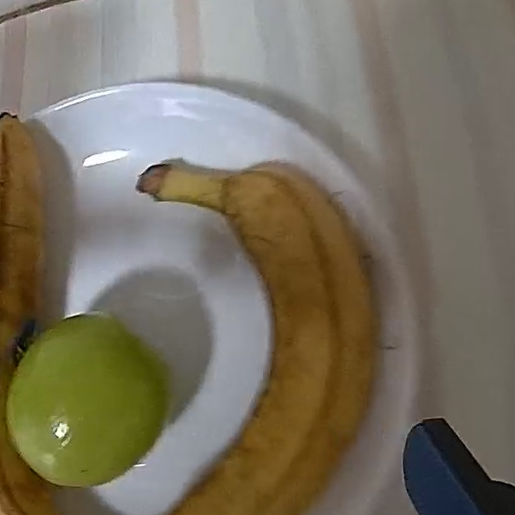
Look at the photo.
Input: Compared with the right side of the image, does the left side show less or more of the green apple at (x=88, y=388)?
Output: More.
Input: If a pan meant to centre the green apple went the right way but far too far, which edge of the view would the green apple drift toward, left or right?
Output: Right.
